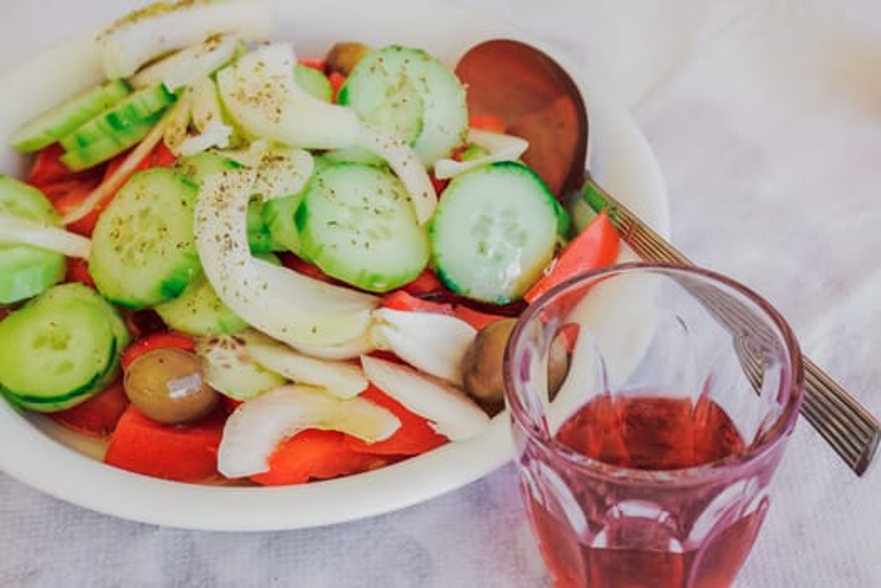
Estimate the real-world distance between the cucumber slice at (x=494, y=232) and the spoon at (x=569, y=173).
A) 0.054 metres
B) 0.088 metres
A
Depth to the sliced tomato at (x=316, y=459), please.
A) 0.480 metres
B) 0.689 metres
A
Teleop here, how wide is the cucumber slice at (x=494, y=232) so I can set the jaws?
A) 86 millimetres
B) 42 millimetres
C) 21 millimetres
B
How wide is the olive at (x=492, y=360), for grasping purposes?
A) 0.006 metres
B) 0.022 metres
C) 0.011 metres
B
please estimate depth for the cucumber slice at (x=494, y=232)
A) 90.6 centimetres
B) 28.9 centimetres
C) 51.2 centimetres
C
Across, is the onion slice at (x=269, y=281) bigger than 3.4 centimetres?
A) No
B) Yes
A
